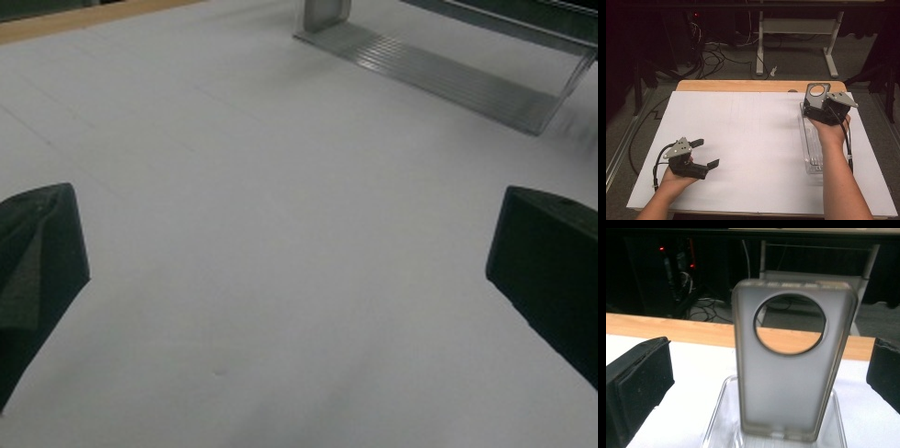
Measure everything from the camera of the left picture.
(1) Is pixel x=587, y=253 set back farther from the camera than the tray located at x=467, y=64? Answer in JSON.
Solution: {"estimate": false}
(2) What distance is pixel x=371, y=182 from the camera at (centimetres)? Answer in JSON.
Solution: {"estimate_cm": 26.3}
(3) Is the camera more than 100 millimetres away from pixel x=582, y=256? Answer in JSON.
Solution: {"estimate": false}
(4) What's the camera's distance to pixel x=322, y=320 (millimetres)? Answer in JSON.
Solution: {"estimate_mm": 182}
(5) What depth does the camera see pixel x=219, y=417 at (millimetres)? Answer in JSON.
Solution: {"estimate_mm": 144}
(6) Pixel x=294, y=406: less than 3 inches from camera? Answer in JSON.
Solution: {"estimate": false}
